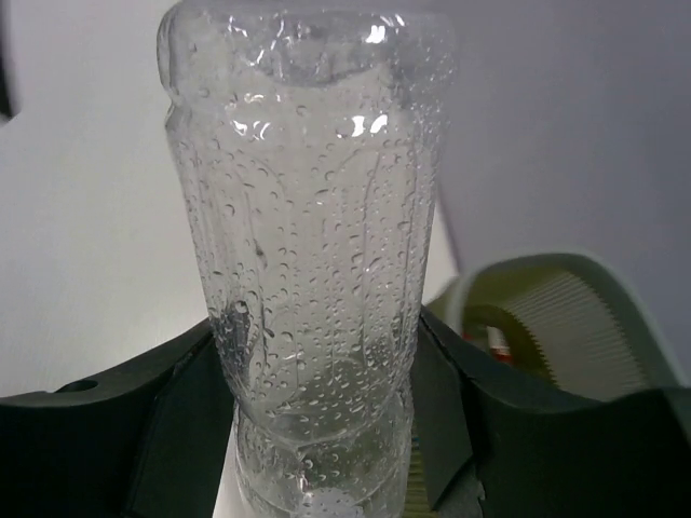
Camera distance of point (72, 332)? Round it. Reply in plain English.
About 0.42 meters.
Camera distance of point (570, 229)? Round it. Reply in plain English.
About 0.55 meters.
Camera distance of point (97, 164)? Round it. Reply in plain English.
About 0.49 meters.
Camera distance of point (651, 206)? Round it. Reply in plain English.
About 0.47 meters.
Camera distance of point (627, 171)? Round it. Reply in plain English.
About 0.49 meters.
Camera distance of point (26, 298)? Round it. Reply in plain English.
About 0.42 meters.
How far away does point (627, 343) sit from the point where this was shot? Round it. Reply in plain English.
Estimated at 0.37 meters.
